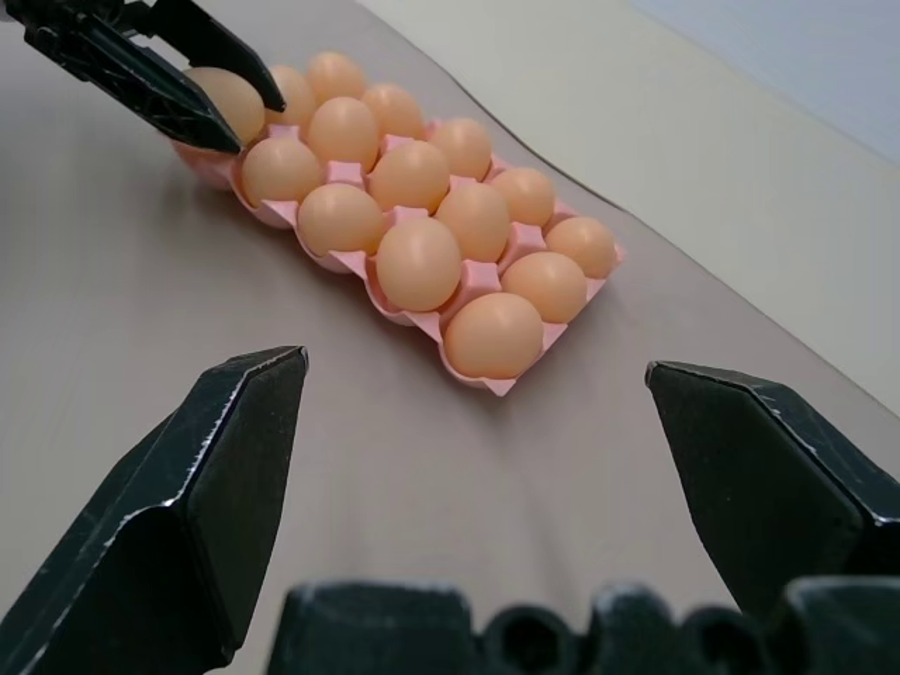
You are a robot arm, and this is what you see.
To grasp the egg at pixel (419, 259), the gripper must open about 0.038m.
